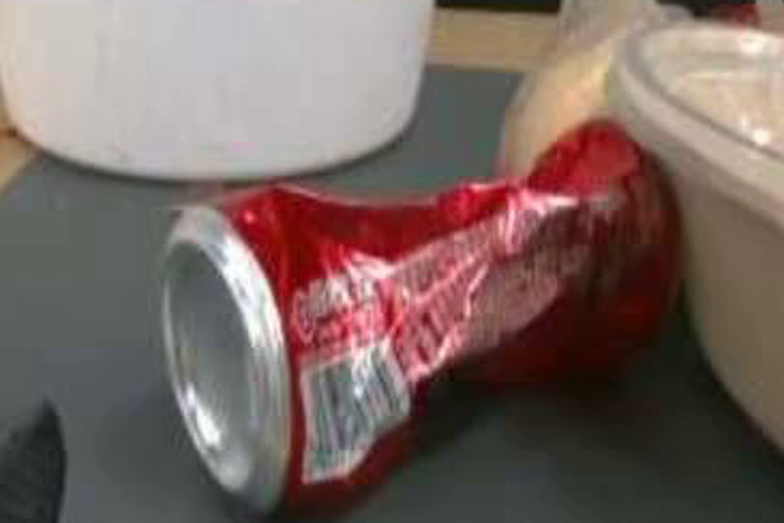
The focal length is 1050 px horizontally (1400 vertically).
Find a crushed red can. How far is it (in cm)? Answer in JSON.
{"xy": [403, 307], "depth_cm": 25.0}
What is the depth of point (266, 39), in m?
0.395
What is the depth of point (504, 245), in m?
0.262
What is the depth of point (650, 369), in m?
0.316
